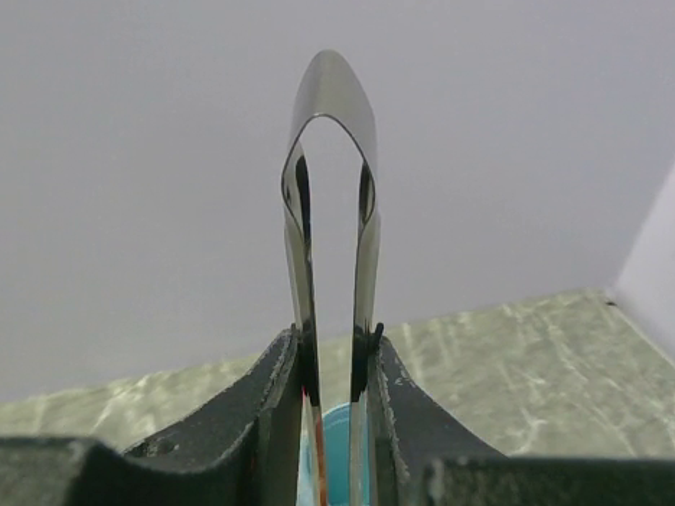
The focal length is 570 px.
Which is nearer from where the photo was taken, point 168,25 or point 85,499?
point 85,499

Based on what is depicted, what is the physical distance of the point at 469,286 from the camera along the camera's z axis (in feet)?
2.497

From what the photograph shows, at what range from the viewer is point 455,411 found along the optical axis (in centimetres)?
63.5

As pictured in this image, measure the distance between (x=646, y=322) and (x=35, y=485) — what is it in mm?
934

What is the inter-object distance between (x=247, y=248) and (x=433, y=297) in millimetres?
274

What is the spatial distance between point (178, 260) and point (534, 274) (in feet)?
1.617

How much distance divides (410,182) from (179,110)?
10.10 inches

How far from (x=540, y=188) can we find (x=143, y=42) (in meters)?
0.480

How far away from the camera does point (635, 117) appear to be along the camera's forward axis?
68.3 centimetres

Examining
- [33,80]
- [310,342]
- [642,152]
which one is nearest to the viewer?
[310,342]

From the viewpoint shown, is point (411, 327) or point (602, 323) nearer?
point (411, 327)

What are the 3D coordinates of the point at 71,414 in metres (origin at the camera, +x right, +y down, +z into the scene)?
(-0.275, 0.167, 0.585)

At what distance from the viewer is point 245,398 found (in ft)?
0.318

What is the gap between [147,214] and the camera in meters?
0.544

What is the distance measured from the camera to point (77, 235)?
531 millimetres

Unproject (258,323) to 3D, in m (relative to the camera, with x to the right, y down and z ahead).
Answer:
(-0.092, 0.083, 0.665)

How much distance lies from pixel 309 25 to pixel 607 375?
0.558 meters

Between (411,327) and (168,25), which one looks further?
(411,327)

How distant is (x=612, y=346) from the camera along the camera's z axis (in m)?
0.754

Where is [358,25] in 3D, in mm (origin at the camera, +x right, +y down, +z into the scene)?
(19, -201, 506)

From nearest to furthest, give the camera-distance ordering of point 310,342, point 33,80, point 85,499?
point 85,499 < point 310,342 < point 33,80

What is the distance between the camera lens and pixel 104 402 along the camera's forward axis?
600mm

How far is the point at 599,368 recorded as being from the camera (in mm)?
716
